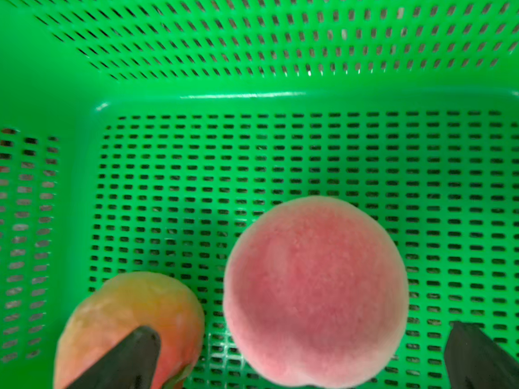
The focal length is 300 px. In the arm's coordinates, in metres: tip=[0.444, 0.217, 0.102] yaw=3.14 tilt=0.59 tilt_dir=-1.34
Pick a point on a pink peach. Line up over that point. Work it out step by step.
Pink peach: at (316, 293)
Going straight down, the gripper lands at: (312, 323)
Error right in the image ≈ 0.001 m
Error up in the image ≈ 0.010 m
Image right, in the arm's axes = (cos(yaw), sin(yaw)) = (cos(3.14), sin(3.14)) = (-1.000, 0.002)
Image up, in the arm's axes = (-sin(yaw), cos(yaw)) = (-0.002, -1.000)
Move = error right · image right + error up · image up = 0.001 · (-1.000, 0.002) + 0.010 · (-0.002, -1.000) = (-0.001, -0.010) m
Target = tip + move = (0.444, 0.217) + (-0.001, -0.010) = (0.443, 0.207) m
Length of the move = √((-0.001)² + (-0.010)²) = 0.010 m
Lined up to begin with (within 0.02 m)? 0.010 < 0.02, so yes
